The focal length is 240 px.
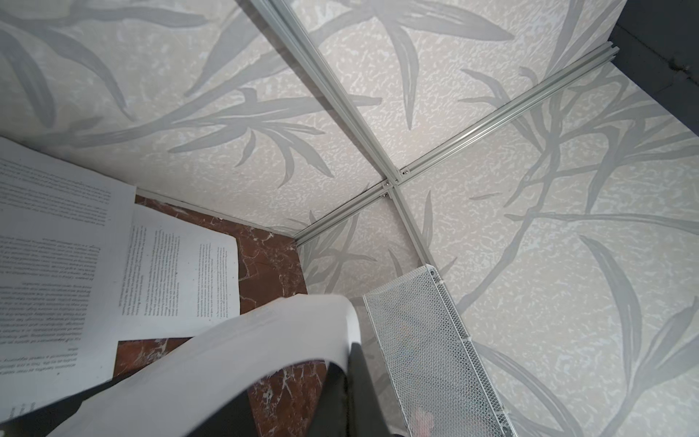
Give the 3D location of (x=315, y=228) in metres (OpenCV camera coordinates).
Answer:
(-0.114, 0.037, 0.831)

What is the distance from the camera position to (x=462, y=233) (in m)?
0.644

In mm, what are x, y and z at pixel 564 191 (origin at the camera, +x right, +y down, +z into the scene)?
(501, -57, 568)

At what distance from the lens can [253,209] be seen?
66.0cm

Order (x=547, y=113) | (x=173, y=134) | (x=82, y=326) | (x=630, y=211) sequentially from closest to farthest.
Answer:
(x=82, y=326)
(x=173, y=134)
(x=630, y=211)
(x=547, y=113)

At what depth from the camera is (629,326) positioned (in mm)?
472

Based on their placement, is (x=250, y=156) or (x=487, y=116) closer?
(x=250, y=156)

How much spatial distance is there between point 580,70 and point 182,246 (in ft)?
3.189

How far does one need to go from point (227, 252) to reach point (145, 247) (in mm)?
159

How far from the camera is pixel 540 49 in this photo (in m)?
0.531

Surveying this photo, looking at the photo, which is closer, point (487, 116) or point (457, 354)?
point (457, 354)

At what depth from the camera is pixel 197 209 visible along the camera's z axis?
0.543m

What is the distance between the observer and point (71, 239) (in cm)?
33.3

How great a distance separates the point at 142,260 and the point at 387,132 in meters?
0.532

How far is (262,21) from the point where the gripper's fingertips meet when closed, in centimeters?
38.9

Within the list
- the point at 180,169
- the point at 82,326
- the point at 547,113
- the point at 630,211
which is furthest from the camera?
the point at 547,113

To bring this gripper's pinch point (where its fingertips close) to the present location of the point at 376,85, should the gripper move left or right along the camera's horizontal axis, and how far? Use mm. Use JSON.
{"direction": "right", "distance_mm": 54}

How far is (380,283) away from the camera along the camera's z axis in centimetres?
71.3

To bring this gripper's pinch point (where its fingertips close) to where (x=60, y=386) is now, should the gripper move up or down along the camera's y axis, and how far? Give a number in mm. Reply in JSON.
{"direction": "down", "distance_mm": 125}

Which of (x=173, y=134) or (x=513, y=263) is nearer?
(x=173, y=134)

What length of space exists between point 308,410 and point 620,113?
3.109 ft

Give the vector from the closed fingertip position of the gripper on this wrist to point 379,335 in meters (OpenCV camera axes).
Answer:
(0.071, 0.206, 0.474)

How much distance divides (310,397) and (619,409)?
0.610 meters

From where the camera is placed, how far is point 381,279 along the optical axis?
2.344 ft

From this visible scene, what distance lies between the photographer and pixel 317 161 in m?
0.591

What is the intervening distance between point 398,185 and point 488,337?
43.0 cm

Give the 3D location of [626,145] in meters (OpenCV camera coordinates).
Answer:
(0.612, -0.148, 0.537)
